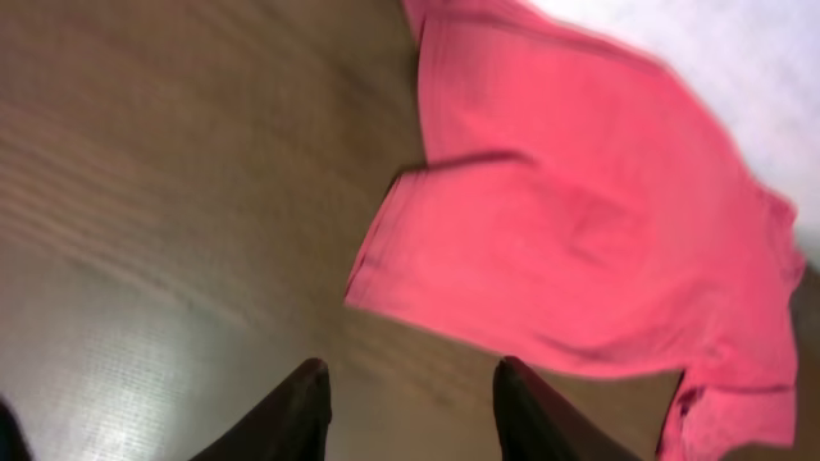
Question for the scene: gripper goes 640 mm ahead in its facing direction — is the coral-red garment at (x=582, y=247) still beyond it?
Nope
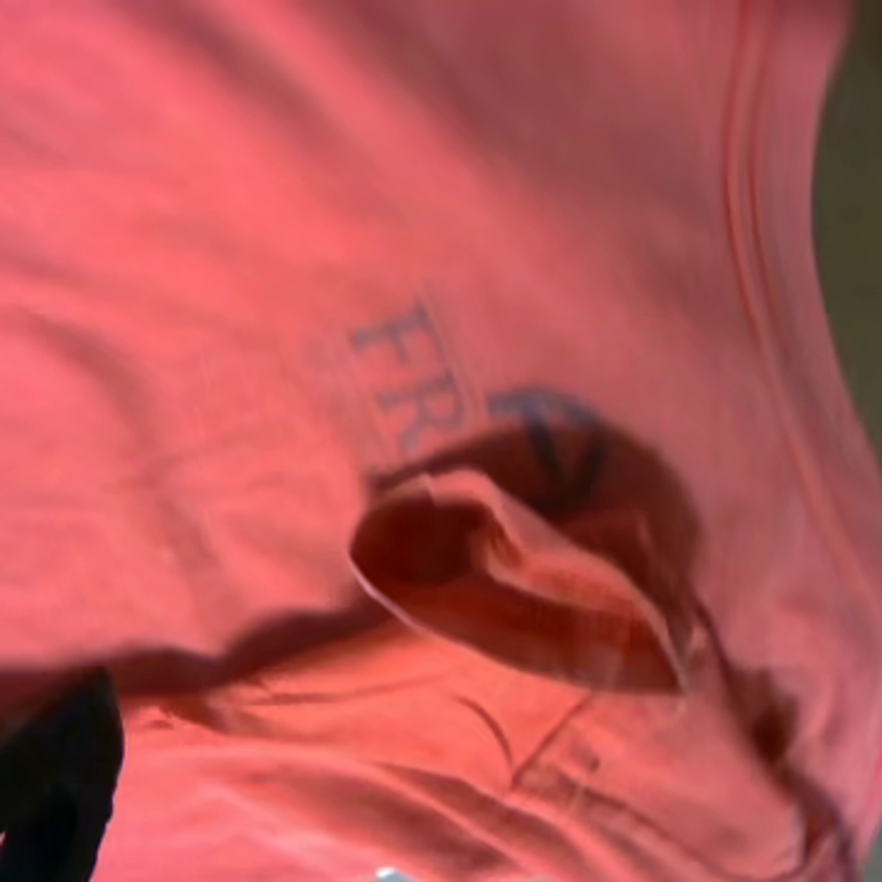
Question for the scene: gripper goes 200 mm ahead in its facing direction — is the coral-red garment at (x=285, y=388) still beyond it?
Nope
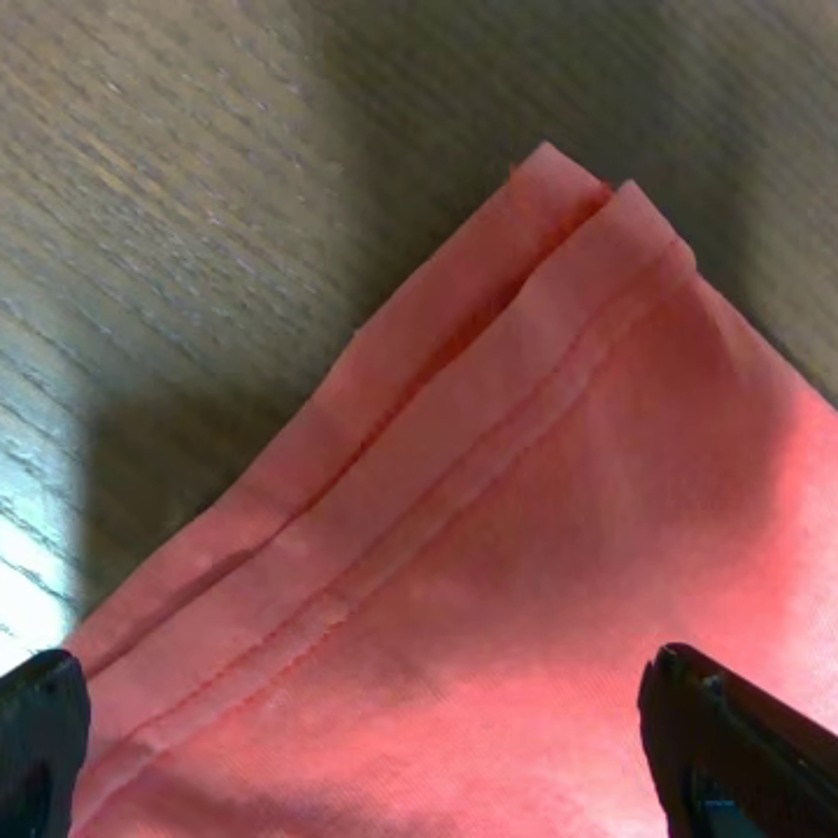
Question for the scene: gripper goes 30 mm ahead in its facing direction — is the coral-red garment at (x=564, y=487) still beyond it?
Yep
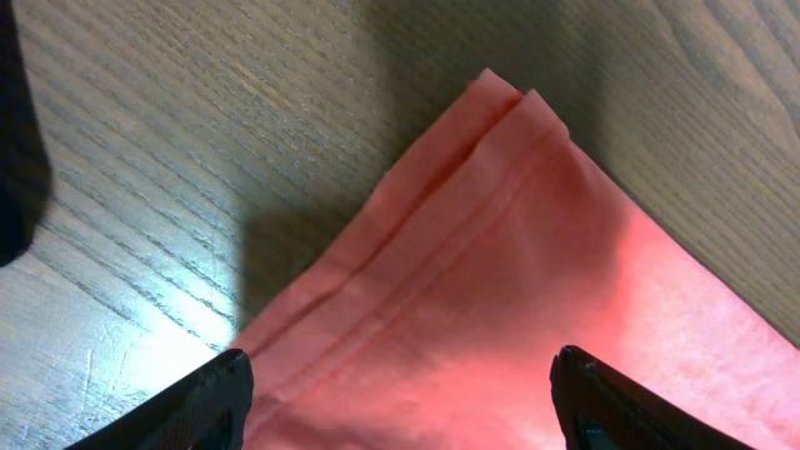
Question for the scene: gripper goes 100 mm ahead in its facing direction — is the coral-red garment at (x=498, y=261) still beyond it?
Nope
